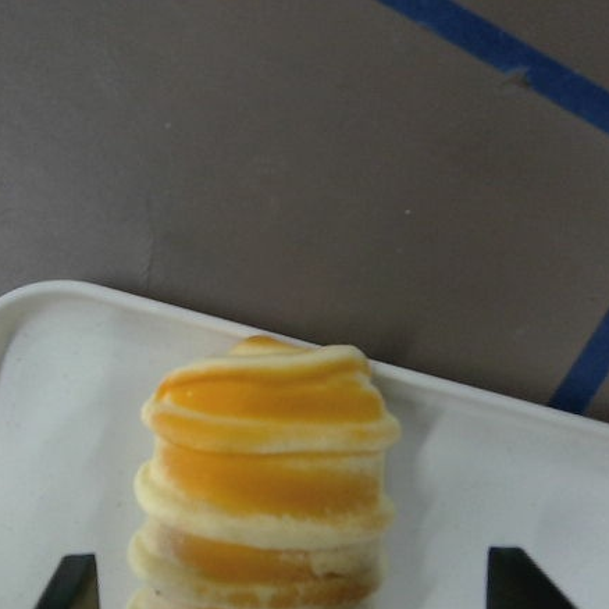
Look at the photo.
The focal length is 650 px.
lateral correction for the plate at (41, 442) ... Left
the plate vertical offset from gripper line, gripper frame ... Up: 2 centimeters
remaining stroke from the fingertips to the plate ... 3 centimeters
